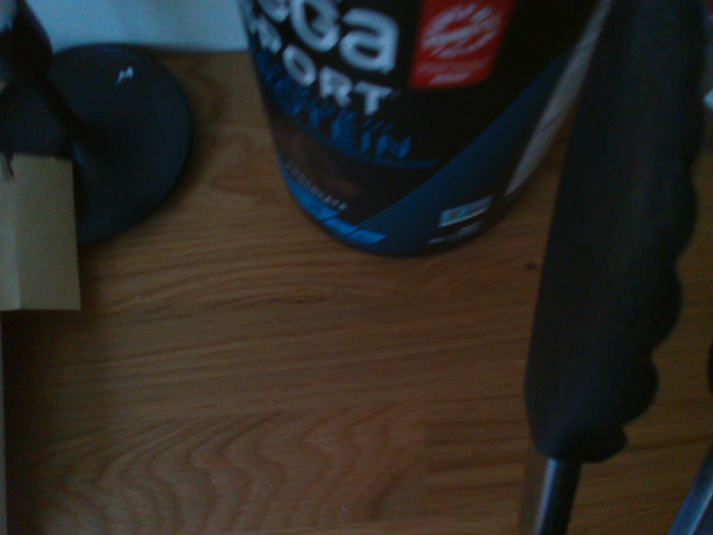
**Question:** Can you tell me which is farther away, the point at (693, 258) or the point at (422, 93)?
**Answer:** the point at (693, 258)

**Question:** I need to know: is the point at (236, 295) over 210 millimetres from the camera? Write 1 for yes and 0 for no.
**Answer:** 1

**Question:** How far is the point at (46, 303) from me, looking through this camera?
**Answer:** 290 millimetres

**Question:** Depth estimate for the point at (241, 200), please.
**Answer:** 327 millimetres

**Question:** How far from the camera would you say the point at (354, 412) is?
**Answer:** 299 millimetres

